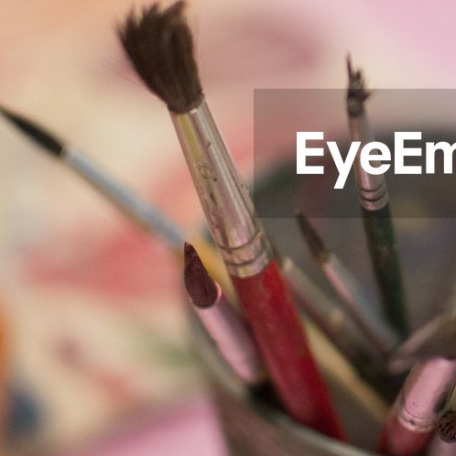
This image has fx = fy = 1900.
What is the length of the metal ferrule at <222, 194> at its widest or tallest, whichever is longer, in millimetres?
about 27 millimetres
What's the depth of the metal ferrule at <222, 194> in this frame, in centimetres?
about 29.5 centimetres
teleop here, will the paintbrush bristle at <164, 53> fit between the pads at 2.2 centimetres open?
yes
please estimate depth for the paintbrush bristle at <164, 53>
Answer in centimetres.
about 28.8 centimetres
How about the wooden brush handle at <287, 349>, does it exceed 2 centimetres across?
no
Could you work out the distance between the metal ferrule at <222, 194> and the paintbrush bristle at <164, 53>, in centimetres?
about 2.4 centimetres
